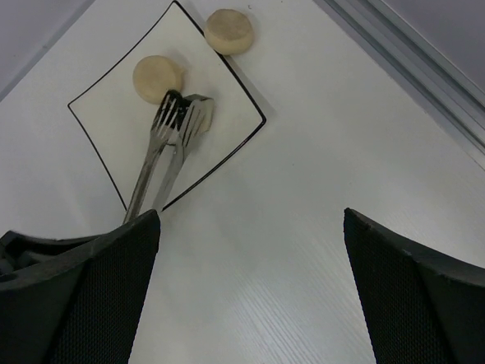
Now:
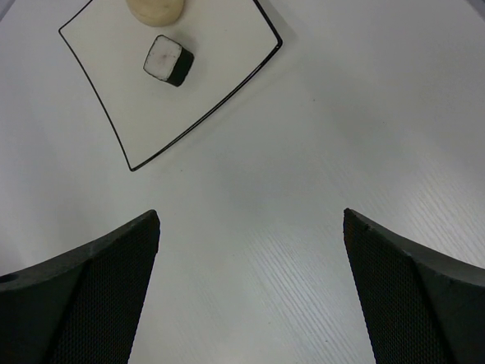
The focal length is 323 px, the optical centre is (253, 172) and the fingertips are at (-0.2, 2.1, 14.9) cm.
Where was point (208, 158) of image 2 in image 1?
[205, 212]
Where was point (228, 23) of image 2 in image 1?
[220, 103]
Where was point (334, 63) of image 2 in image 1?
[307, 135]
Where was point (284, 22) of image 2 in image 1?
[267, 103]
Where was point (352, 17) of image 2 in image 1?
[319, 100]
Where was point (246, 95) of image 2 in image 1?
[237, 160]
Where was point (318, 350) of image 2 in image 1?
out of view
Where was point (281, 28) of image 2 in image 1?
[264, 108]
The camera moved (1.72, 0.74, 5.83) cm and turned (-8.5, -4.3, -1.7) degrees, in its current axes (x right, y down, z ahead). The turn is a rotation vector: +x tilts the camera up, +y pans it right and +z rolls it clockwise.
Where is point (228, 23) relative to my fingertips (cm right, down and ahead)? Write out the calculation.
Same point in image 1: (220, 103)
Lens distortion: small
With the camera's turn undone = (220, 103) rotated by (8.5, 4.3, 1.7) degrees = (246, 51)
Parallax in y = 51 - 23 = 28 px
Pixels from centre = 51 - 172 = -121 px
Depth = (focal length * move down - pixels from centre * move ahead) / parallax = (323 * 0.74 - (-121) * 5.83) / 28 = (239.02 - (-705.43)) / 28 = 944.45 / 28 = 33.7 cm
Right of the camera = (x - centre x) * depth / focal length = (228 - 253) * 33.7 / 323 = -2.6 cm
Down from the camera = (y - centre y) * depth / focal length = (23 - 172) * 33.7 / 323 = -15.5 cm
From the fingertips = (right, down, depth) - fingertips = (-2.6, -15.5, 33.7) - (-0.2, 2.1, 14.9) = (-2.4, -17.6, 18.8) cm
Between the fingers? no
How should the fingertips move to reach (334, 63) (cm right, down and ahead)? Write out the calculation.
Same point in image 1: (307, 135)
Lens distortion: small, but the shift is too small to rely on once the turn is undone
Estimated depth: about 29.7 cm
Right of the camera = (x - centre x) * depth / focal length = (334 - 253) * 29.7 / 323 = 7.4 cm
Down from the camera = (y - centre y) * depth / focal length = (63 - 172) * 29.7 / 323 = -10.0 cm
From the fingertips = (right, down, depth) - fingertips = (7.4, -10.0, 29.7) - (-0.2, 2.1, 14.9) = (7.6, -12.1, 14.8) cm
Between the fingers? no
